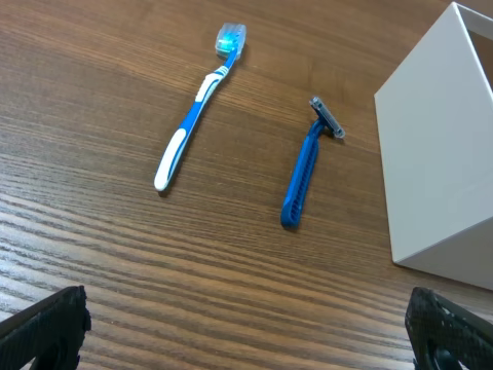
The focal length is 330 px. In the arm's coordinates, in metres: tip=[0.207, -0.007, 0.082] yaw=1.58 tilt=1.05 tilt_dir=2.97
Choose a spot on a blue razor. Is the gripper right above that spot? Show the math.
Blue razor: pixel (295, 198)
Going straight down, the gripper lands at: (190, 345)
Gap right in the picture ≈ 0.061 m
Gap up in the picture ≈ 0.094 m
Picture right, in the arm's axes = (cos(yaw), sin(yaw)) = (cos(1.58), sin(1.58)) = (-0.009, 1.000)
Picture up, in the arm's axes = (-sin(yaw), cos(yaw)) = (-1.000, -0.009)
Move = gap right × picture right + gap up × picture up = 0.061 × (-0.009, 1.000) + 0.094 × (-1.000, -0.009) = (-0.095, 0.060) m
Target = tip + move = (0.207, -0.007) + (-0.095, 0.060) = (0.112, 0.053) m
Distance to move = √((-0.095)² + 0.060²) = 0.112 m
Lined up (within 0.02 m)? 0.112 ≥ 0.02, so no
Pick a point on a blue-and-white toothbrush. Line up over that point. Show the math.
Blue-and-white toothbrush: pixel (231, 37)
Going straight down, the gripper lands at: (190, 345)
Gap right in the picture ≈ 0.008 m
Gap up in the picture ≈ 0.251 m
Picture right, in the arm's axes = (cos(yaw), sin(yaw)) = (cos(1.58), sin(1.58)) = (-0.009, 1.000)
Picture up, in the arm's axes = (-sin(yaw), cos(yaw)) = (-1.000, -0.009)
Move = gap right × picture right + gap up × picture up = 0.008 × (-0.009, 1.000) + 0.251 × (-1.000, -0.009) = (-0.251, 0.006) m
Target = tip + move = (0.207, -0.007) + (-0.251, 0.006) = (-0.044, -0.001) m
Distance to move = √((-0.251)² + 0.006²) = 0.251 m
Already lined up (within 0.02 m)? 0.251 ≥ 0.02, so no
